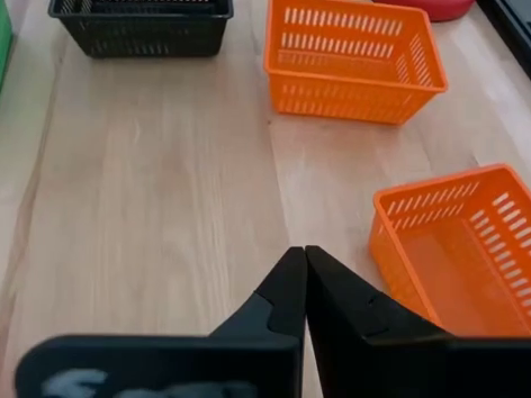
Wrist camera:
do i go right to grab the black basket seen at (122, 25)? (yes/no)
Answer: no
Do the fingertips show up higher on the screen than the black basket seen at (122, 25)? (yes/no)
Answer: no
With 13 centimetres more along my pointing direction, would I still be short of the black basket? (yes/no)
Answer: yes
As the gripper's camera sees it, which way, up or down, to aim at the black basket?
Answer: up
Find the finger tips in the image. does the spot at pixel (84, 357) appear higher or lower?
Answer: lower
